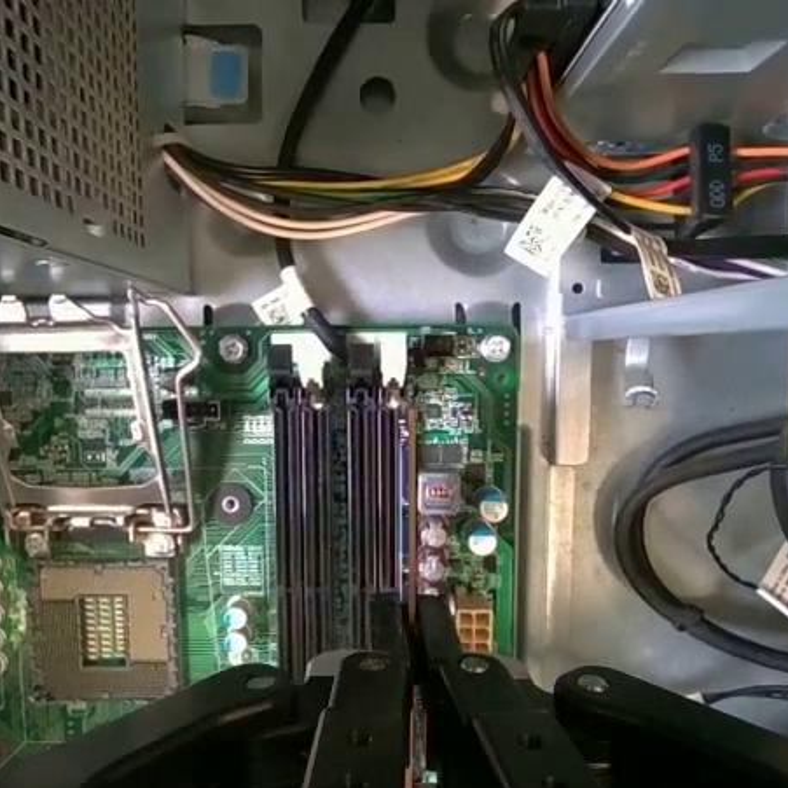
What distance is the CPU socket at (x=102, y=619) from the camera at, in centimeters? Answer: 19.9 cm
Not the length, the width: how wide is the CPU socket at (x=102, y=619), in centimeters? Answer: 4.0 cm
